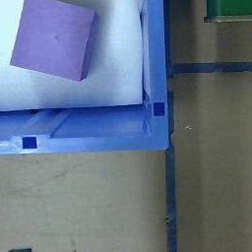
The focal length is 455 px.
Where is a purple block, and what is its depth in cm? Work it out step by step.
Position in the image: (53, 36)
Opposite edges: (19, 28), (90, 46)
Size in pixels = √((90 − 19)² + (46 − 28)²) = 73 px
Real size ≈ 5.9 cm
Depth = focal length × real size ÷ size in pixels = 455 × 5.9 ÷ 73 = 36.8 cm
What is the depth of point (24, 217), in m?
0.48
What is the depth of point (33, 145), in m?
0.33
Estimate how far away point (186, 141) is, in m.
0.47
